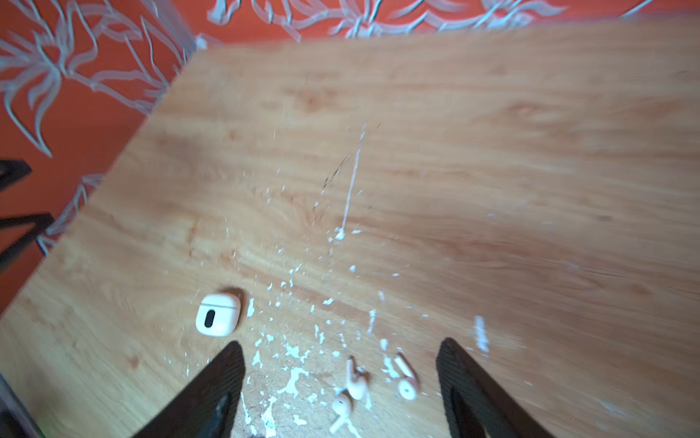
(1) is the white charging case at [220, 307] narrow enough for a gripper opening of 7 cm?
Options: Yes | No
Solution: Yes
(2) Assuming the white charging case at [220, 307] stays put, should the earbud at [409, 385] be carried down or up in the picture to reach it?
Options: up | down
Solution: up
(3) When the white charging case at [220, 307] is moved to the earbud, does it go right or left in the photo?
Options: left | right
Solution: right
